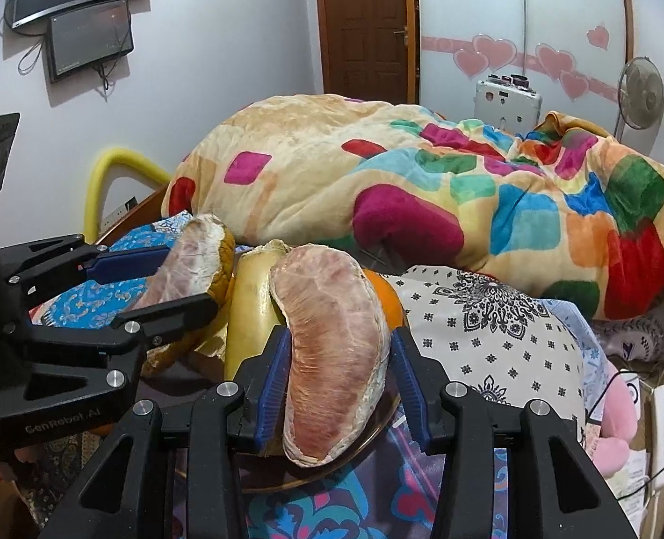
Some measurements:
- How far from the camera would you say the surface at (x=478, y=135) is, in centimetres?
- Close to 71.9 centimetres.
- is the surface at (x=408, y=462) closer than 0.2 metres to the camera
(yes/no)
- yes
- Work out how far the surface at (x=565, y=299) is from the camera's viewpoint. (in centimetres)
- Roughly 30.6 centimetres.
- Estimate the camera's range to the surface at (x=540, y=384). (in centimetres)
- Somewhere near 14.0 centimetres.
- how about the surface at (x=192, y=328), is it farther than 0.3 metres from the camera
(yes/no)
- no
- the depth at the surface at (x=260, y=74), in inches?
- Maybe 65.5 inches.
